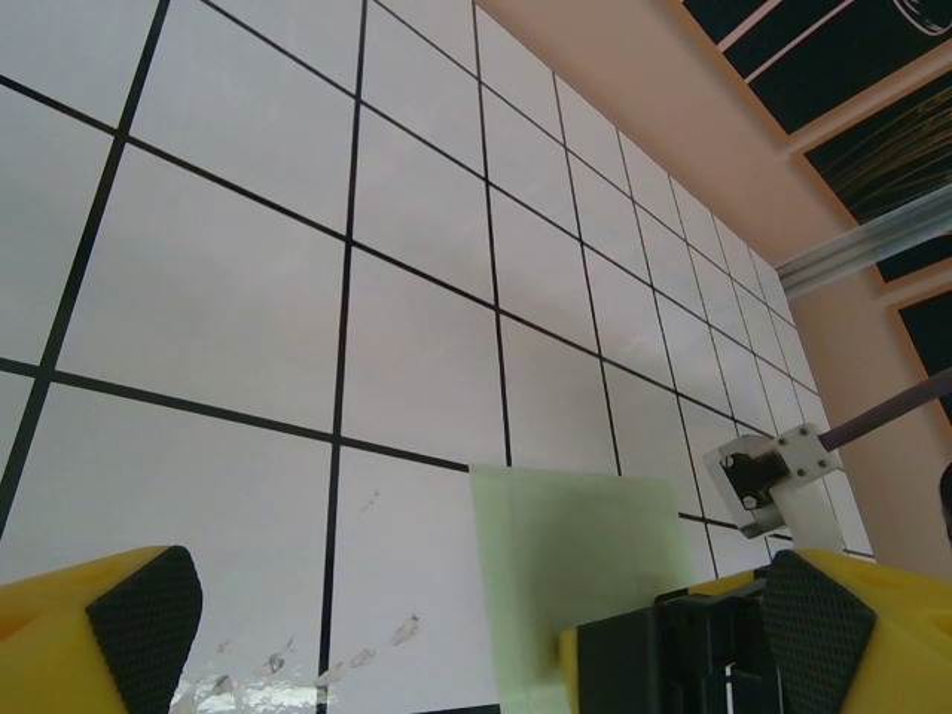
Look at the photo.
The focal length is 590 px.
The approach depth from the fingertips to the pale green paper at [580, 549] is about 17 centimetres.
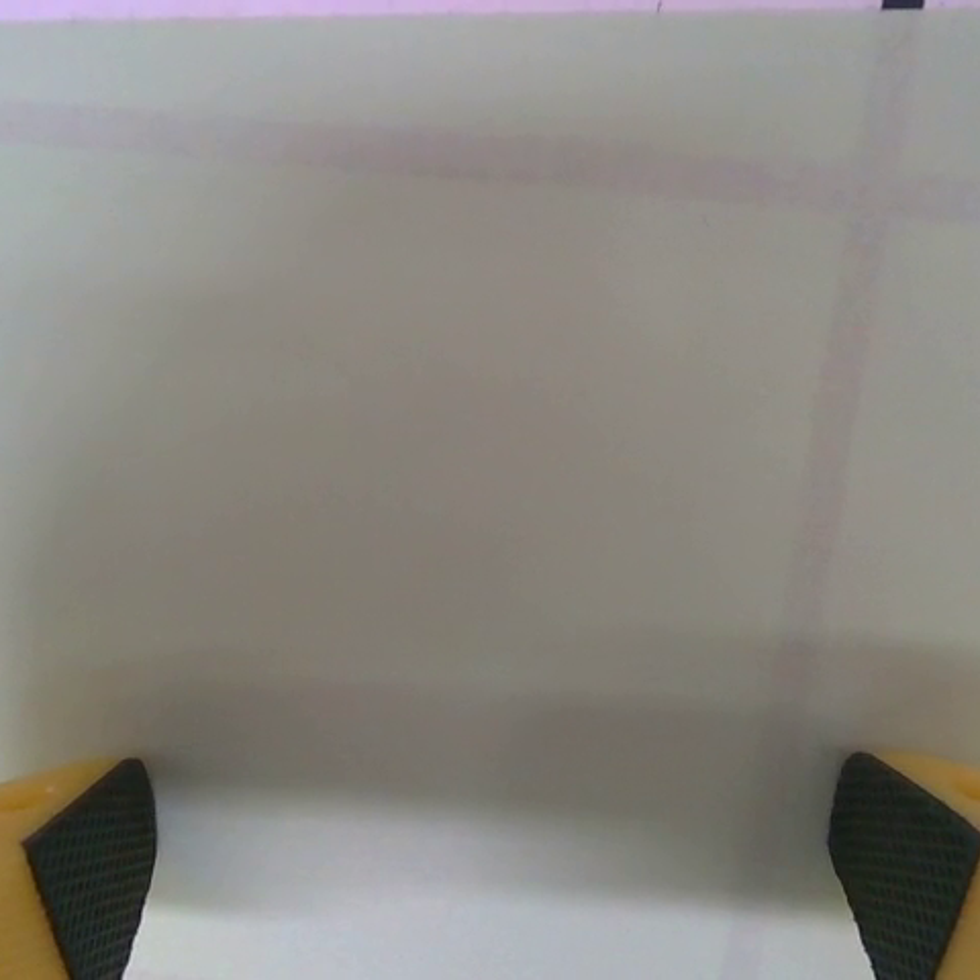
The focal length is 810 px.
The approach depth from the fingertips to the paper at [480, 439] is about 1 centimetre.
